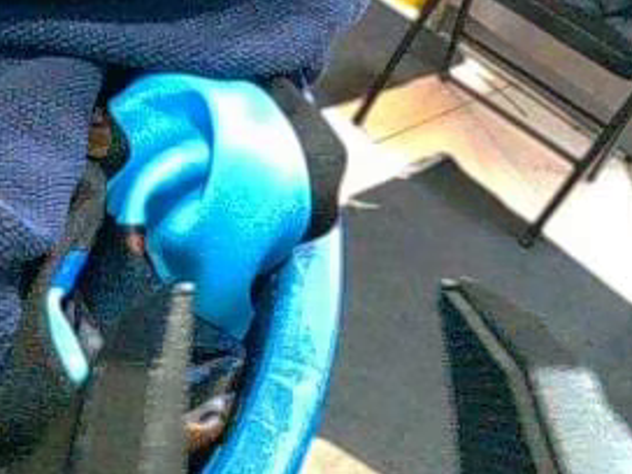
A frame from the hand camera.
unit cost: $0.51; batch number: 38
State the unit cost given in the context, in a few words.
$0.51
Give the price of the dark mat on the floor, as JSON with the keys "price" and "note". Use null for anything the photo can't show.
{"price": null, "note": "can't tell from the photo"}
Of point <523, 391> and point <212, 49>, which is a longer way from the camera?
point <212, 49>
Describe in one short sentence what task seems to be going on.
An open gripper seems to be near a curved, shiny object and some dark fabric, but the exact task isn't clear.
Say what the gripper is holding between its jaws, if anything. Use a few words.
Nothing visible; jaws are open
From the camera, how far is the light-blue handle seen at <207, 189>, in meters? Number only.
0.168
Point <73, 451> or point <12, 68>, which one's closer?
point <73, 451>
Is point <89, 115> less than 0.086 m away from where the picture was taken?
no
